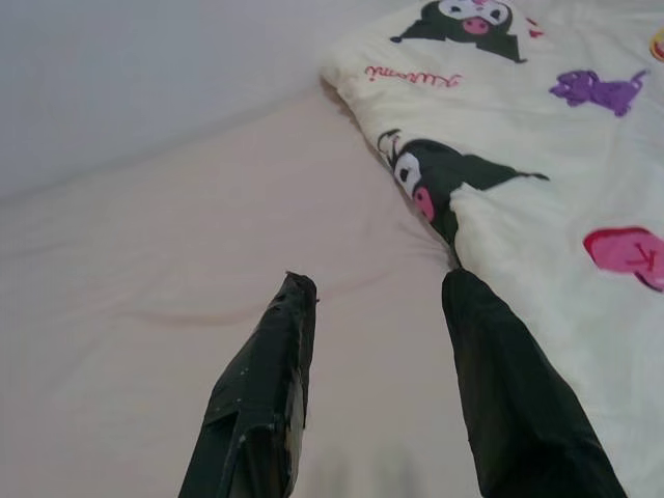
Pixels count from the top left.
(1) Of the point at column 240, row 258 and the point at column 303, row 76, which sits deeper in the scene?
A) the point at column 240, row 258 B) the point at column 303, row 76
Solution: B)
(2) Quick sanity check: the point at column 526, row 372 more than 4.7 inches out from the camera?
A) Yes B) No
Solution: B)
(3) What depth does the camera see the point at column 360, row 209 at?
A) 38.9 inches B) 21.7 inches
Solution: B)
